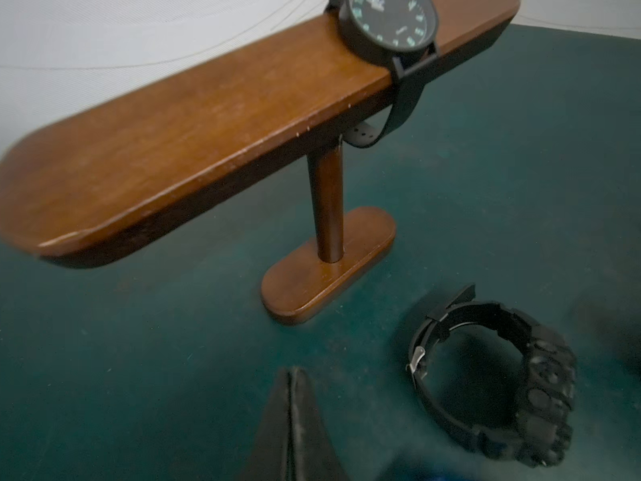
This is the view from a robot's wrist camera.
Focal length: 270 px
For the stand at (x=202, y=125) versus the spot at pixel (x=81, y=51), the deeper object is the spot at pixel (x=81, y=51).
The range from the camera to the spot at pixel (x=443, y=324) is 173 millimeters.
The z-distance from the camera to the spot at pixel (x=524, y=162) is 281 millimeters.
